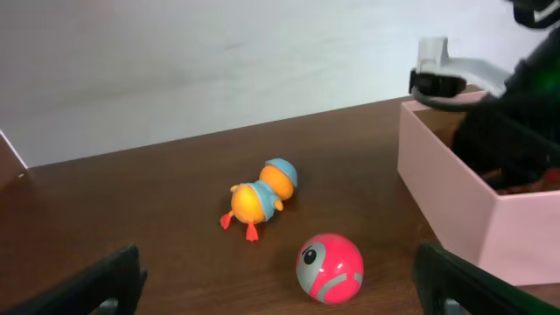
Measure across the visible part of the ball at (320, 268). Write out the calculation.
Actual size ≈ 5.4 cm
Edges: (297, 268), (362, 268)
Size in the image = 362 − 297 = 65 px
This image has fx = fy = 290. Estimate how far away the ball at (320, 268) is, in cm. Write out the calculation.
Depth = focal length × actual size ÷ size in the image = 290 × 5.4 ÷ 65 = 24.1 cm
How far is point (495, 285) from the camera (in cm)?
6.4
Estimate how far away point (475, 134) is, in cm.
22.8
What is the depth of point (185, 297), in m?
0.284
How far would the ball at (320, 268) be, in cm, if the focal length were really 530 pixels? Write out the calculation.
Depth = focal length × actual size ÷ size in the image = 530 × 5.4 ÷ 65 = 44.0 cm
